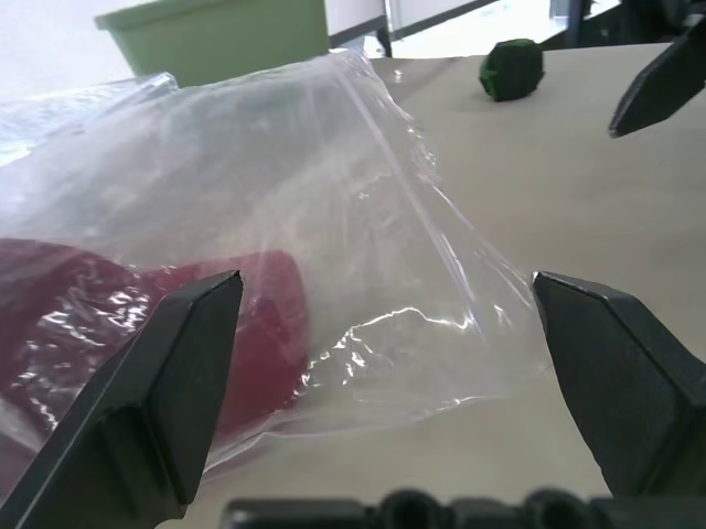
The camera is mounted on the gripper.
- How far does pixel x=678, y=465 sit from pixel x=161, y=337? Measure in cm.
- About 7.9 centimeters.
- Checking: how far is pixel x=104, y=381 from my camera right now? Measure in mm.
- About 62 millimeters.
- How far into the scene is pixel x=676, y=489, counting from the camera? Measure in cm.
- About 6.3 centimeters.
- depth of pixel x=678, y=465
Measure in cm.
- About 6.2 centimeters.
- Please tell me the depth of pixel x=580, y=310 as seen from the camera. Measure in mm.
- About 84 millimeters.
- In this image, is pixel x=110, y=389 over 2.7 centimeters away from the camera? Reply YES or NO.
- YES.
